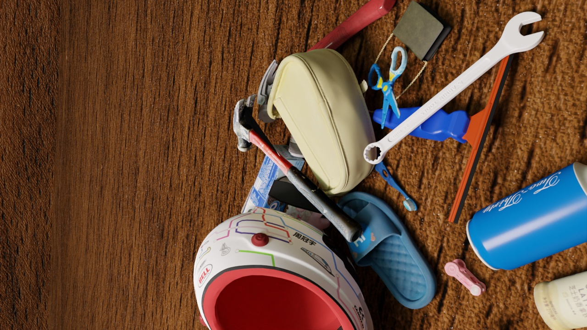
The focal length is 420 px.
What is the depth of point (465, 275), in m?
0.561
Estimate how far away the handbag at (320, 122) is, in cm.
69.3
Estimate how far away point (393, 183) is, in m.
0.658
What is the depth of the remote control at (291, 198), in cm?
77.4
